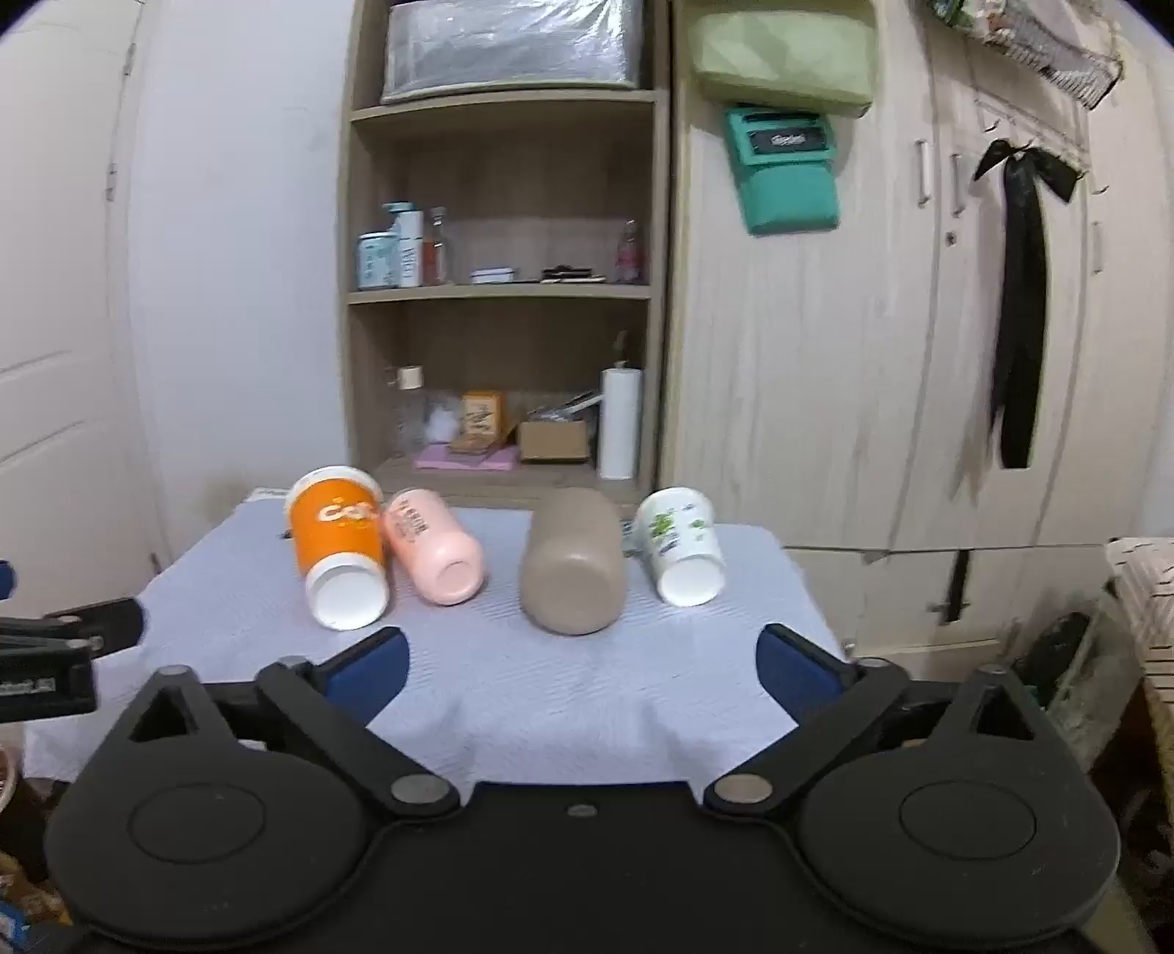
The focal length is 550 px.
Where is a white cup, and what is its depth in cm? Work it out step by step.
Pixel: (674, 521)
Opposite edges: (667, 489), (692, 606)
Size in pixels = sqrt((692 - 667)^2 + (606 - 489)^2) = 120 px
Real size: about 10.1 cm
Distance from the camera = focal length * real size / size in pixels = 550 * 10.1 / 120 = 46.3 cm
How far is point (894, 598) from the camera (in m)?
0.837
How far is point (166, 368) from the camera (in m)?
1.141
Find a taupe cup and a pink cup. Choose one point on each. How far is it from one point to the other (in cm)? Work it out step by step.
Taupe cup: at (572, 564), depth: about 35.6 cm
Pink cup: at (434, 548), depth: about 39.0 cm
Offset across the image: about 10.2 cm
Depth offset = 39.0 - 35.6 = 3.4 cm
Straight-line distance = sqrt(offset across the image^2 + depth offset^2) = sqrt(10.2^2 + 3.4^2) = 10.8 cm
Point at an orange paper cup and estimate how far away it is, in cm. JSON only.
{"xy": [332, 508], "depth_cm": 40.0}
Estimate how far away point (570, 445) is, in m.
0.941
